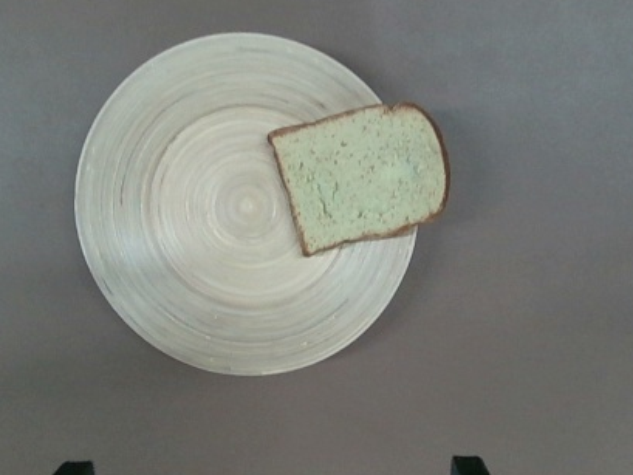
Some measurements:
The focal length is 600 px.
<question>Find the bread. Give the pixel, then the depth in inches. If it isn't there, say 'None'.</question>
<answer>[364, 175], 20 inches</answer>
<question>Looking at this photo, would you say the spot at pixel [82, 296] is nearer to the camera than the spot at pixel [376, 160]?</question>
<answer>No.</answer>
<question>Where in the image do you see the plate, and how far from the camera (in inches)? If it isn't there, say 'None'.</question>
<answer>[201, 206], 22 inches</answer>
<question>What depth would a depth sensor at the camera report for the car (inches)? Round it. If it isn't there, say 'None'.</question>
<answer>None</answer>
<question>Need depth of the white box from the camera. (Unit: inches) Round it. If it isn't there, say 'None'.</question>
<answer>None</answer>
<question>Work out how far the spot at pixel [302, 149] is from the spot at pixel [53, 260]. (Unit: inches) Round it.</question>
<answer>11</answer>
